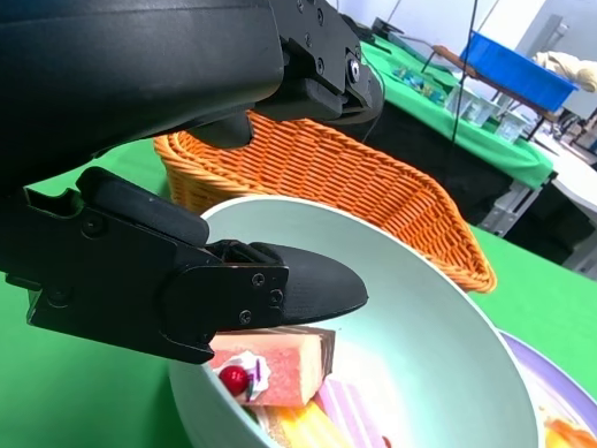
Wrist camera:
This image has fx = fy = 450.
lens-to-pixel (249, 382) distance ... 8.1 inches
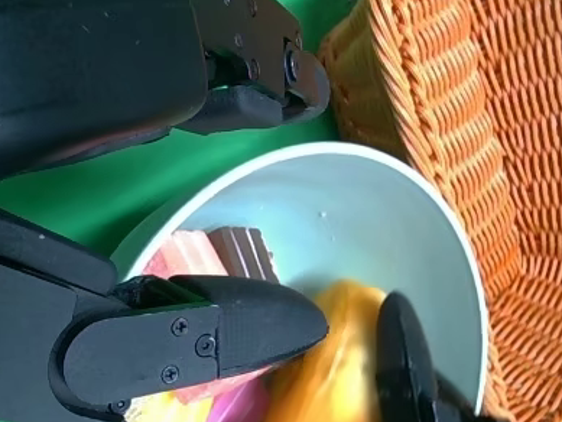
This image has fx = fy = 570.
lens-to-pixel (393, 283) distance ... 11.4 inches
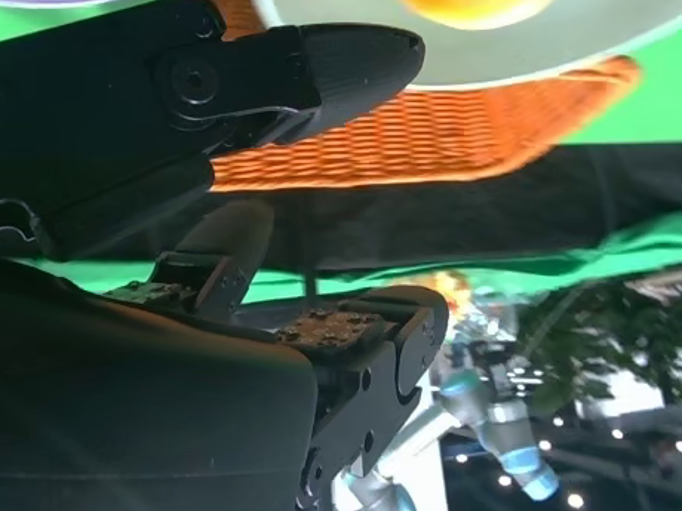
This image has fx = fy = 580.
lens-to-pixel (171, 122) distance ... 3.1 inches
